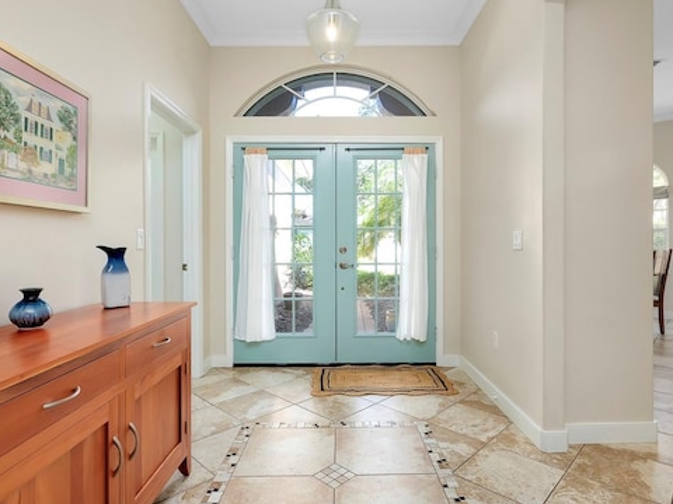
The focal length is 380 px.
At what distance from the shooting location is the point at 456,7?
3094 mm

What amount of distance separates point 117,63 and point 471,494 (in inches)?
109

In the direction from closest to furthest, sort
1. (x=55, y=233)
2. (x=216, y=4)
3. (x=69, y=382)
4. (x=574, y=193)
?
(x=69, y=382), (x=55, y=233), (x=574, y=193), (x=216, y=4)

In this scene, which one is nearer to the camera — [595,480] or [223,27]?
[595,480]

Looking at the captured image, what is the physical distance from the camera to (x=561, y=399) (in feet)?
6.62

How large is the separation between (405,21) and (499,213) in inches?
75.5

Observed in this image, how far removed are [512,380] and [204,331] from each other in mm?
2511

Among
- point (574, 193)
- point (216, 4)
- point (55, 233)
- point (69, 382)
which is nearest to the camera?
point (69, 382)

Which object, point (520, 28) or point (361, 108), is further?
point (361, 108)

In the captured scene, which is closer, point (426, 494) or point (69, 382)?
point (69, 382)

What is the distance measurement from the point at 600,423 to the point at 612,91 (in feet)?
6.07

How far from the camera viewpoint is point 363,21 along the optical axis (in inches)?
129

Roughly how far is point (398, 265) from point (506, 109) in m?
1.62

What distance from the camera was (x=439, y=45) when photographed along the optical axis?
350 centimetres

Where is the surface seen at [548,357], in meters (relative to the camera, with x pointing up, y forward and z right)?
(-0.58, 2.01, 1.17)

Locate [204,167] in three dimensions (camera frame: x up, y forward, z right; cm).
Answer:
(74, 340, -116)

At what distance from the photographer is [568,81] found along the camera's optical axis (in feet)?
6.68

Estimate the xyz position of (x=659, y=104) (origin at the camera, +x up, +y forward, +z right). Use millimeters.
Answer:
(2073, 5188, 4551)

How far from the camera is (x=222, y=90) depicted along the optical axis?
3556 mm

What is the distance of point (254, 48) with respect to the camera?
356 centimetres

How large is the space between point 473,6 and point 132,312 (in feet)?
10.7

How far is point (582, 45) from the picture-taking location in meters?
2.03

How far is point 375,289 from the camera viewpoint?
359 cm
